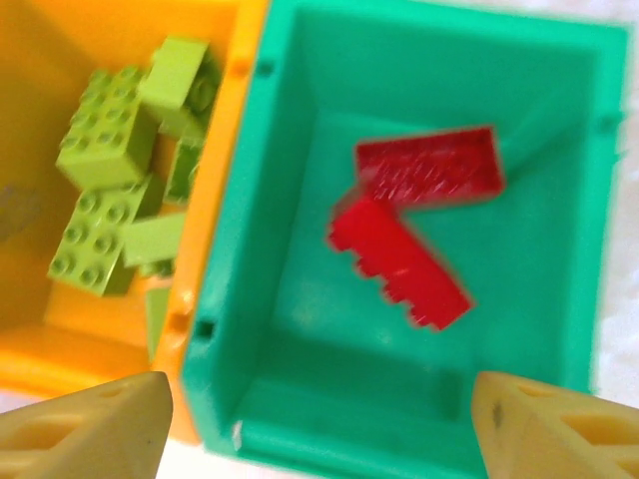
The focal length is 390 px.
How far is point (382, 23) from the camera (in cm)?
13.3
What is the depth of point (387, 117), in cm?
19.8
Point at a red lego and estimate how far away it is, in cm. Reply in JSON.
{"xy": [451, 167], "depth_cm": 17.4}
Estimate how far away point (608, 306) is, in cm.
18.7
